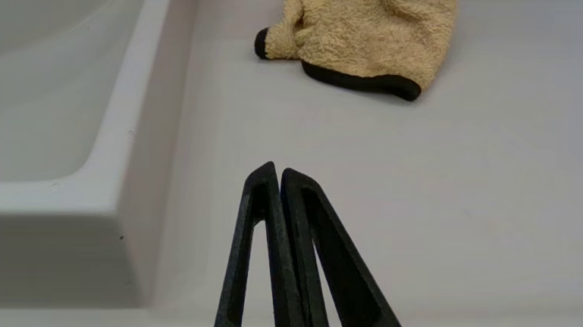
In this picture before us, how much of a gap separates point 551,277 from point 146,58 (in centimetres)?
21.0

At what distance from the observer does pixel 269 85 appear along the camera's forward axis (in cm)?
32.0

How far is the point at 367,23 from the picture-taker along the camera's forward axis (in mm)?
336

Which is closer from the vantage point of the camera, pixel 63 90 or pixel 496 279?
pixel 496 279

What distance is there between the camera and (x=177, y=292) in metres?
0.20

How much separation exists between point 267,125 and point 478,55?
17.1cm

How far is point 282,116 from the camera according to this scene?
296 mm

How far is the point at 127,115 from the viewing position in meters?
0.20

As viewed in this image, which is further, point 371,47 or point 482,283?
point 371,47

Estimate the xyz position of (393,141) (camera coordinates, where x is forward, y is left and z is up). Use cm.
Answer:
(28.5, -5.6, 1.1)

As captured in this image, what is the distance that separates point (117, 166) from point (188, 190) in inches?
2.87

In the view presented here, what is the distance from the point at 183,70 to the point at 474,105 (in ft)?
0.60

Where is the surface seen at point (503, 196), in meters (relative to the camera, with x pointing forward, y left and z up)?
(0.258, -0.106, -0.017)

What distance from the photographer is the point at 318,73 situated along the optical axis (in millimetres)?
325

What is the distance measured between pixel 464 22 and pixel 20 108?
34.7cm

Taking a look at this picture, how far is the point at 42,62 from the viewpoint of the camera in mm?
400

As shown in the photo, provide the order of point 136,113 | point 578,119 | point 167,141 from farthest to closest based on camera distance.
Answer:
point 578,119, point 167,141, point 136,113

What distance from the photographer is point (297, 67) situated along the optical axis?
0.34 metres

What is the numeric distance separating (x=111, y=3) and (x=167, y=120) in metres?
0.21

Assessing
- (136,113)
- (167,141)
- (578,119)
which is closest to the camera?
(136,113)

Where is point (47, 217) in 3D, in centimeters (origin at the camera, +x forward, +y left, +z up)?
(15.7, 8.3, -1.8)

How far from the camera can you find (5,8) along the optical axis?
1.323 feet

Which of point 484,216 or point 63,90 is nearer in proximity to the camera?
point 484,216
